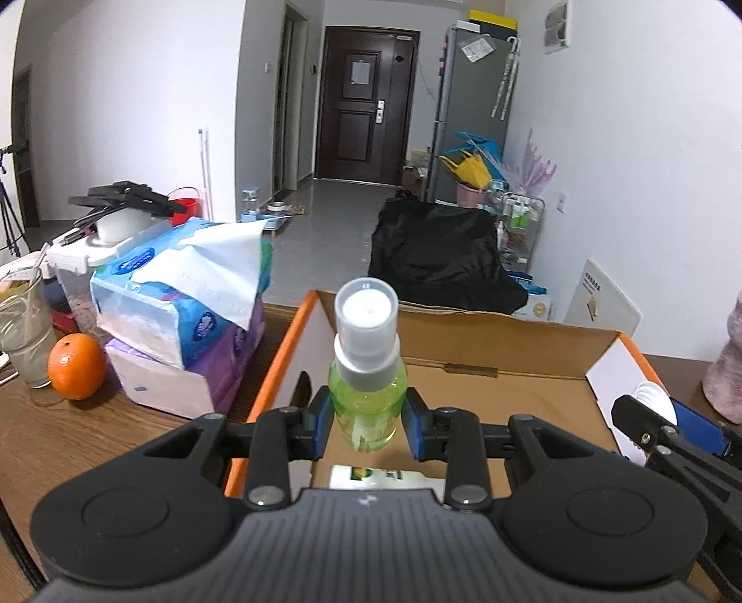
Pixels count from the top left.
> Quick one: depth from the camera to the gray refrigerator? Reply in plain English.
The gray refrigerator has a depth from the camera of 221.0cm.
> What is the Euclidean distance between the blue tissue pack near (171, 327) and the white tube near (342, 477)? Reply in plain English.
The white tube near (342, 477) lies at a distance from the blue tissue pack near (171, 327) of about 14.5cm.
